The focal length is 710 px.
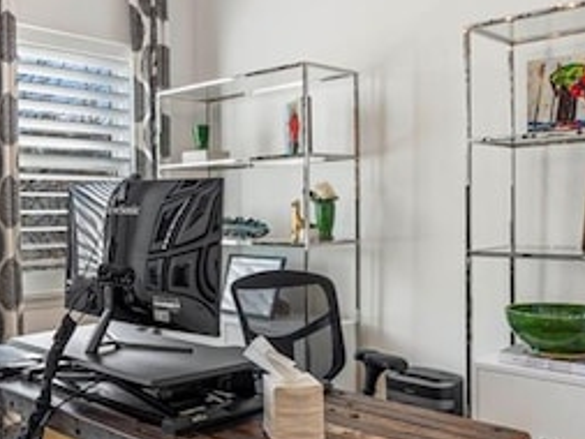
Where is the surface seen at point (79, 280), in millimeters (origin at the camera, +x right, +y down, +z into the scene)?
(-629, 181, 2018)

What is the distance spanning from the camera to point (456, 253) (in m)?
3.54

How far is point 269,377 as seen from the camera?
1650 millimetres

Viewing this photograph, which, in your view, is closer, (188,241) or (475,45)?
(188,241)

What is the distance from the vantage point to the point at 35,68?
150 inches

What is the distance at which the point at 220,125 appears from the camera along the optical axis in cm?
458

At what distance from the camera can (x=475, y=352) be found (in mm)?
3416

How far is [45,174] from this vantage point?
383cm

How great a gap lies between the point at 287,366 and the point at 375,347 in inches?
85.6

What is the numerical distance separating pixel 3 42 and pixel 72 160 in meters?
0.78

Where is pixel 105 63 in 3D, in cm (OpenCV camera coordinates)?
(-114, -95, 420)

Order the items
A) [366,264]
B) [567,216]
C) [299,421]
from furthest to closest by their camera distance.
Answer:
[366,264]
[567,216]
[299,421]

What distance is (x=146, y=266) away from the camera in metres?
1.83

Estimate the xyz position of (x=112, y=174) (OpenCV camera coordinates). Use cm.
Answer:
(-110, -27, 421)

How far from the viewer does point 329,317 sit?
282cm

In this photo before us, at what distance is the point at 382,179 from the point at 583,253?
1083 mm

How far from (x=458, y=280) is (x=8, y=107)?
2.38 metres

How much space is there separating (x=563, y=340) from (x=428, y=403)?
26.1 inches

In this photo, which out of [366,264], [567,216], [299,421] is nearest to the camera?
[299,421]

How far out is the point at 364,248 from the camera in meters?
3.86

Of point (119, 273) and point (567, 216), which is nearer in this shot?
point (119, 273)

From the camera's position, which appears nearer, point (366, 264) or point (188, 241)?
point (188, 241)

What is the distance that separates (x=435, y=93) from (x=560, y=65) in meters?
0.65
